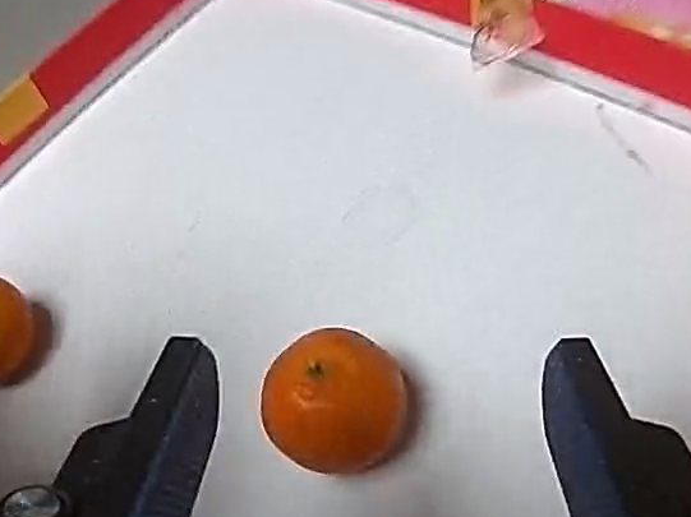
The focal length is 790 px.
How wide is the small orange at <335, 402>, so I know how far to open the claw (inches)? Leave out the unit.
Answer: 1.3
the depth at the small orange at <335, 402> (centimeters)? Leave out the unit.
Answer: 16.0
